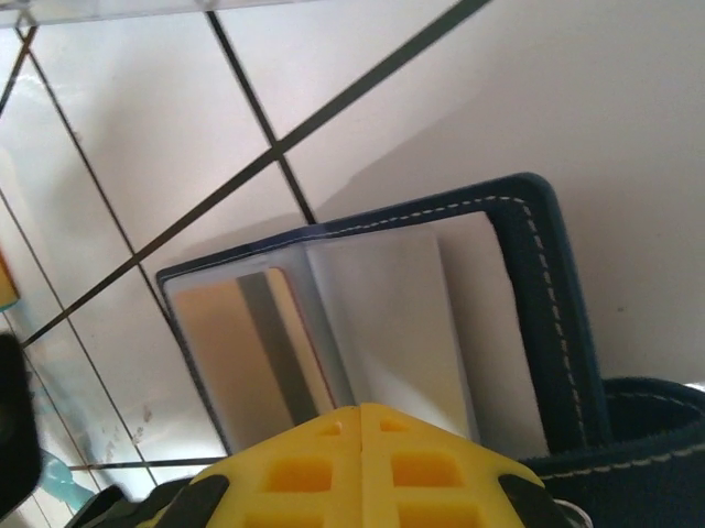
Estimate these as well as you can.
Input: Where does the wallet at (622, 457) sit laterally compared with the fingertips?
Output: right 4.8 centimeters
